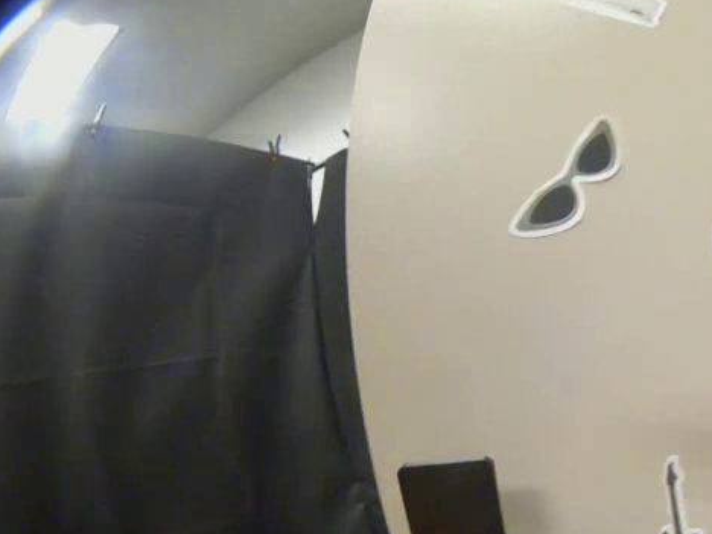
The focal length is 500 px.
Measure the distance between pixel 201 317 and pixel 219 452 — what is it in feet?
0.955

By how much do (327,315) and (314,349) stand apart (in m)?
0.091

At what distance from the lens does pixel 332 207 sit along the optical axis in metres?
1.253

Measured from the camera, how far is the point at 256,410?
97.4cm

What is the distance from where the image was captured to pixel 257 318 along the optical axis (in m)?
1.078

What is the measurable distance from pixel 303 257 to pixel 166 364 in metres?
0.474

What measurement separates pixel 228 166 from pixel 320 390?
2.071ft

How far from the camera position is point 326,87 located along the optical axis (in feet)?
6.581

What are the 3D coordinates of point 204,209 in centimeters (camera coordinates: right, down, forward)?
(-34.8, -15.8, 107.3)

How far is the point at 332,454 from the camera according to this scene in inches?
40.91

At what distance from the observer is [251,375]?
1007 mm

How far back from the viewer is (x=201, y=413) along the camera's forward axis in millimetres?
885

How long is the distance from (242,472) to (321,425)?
24.2 cm

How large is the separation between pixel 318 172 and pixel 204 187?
0.393 m

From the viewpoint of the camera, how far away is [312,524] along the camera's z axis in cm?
92.3

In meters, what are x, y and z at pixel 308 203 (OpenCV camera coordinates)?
(-0.137, -0.192, 1.321)

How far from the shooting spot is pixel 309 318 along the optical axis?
117.4 centimetres

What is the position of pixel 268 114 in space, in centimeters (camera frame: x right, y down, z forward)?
(-49.7, -83.2, 230.7)
